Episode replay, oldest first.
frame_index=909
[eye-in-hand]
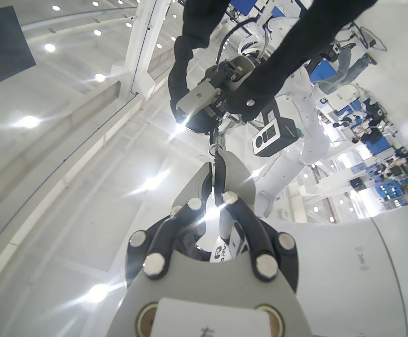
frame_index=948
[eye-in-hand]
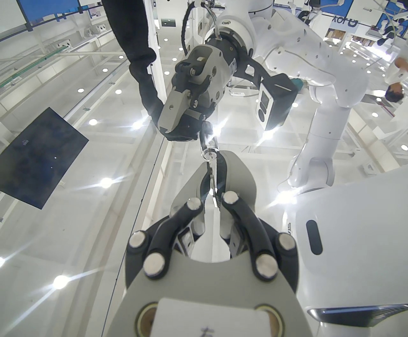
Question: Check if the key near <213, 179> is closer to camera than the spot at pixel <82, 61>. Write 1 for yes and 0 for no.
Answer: 1

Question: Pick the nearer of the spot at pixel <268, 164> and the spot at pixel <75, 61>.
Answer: The spot at pixel <268, 164>.

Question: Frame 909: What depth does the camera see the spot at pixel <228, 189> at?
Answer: 0.3ft.

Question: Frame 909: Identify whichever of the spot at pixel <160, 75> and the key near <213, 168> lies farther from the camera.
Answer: The spot at pixel <160, 75>.

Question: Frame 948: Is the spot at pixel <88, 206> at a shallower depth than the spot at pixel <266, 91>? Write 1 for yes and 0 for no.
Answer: 0

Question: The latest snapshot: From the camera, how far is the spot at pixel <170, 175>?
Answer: 15.2ft.

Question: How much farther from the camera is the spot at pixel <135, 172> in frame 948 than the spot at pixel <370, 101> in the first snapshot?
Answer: 5.9ft.

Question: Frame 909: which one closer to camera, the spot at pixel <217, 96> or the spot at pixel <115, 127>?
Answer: The spot at pixel <217, 96>.

